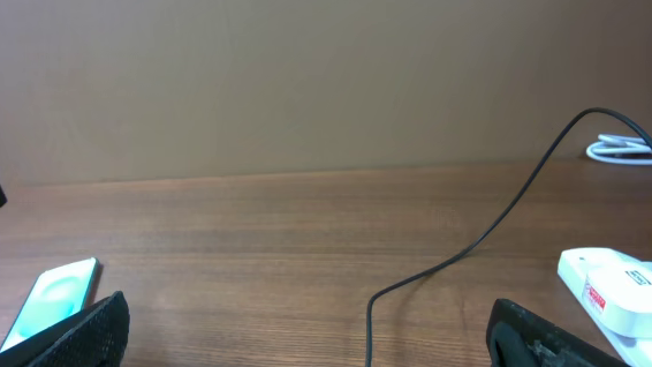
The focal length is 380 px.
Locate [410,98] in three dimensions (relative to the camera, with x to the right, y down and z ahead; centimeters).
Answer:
(12.8, -12.8, 57.1)

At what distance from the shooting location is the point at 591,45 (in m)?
0.512

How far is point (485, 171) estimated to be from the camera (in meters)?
0.568

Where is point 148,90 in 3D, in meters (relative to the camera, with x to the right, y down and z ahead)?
(-0.298, -0.155, 0.607)

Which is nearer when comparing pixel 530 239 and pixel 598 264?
pixel 598 264

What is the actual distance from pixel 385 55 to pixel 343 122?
0.119 m

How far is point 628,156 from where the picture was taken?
1.782 ft

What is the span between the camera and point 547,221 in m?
0.440

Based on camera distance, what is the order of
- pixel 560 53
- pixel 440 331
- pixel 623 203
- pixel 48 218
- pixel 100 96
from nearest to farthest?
pixel 440 331 → pixel 623 203 → pixel 560 53 → pixel 48 218 → pixel 100 96

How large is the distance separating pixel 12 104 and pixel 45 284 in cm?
43.0

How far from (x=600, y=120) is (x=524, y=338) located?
0.603m

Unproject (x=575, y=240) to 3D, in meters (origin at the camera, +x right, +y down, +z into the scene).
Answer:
(0.262, 0.060, 0.403)

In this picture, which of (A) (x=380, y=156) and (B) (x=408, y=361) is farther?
(A) (x=380, y=156)

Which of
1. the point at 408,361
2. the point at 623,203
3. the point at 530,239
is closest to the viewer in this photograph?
the point at 408,361

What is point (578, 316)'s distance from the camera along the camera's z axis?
315mm

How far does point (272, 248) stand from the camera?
444mm

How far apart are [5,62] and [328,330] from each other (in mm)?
709

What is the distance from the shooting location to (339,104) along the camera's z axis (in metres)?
0.586

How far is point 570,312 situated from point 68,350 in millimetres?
365

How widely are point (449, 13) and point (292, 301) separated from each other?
1.405ft

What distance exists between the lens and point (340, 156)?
62.6 cm

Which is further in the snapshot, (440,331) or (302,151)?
(302,151)

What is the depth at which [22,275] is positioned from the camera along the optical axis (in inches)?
17.55
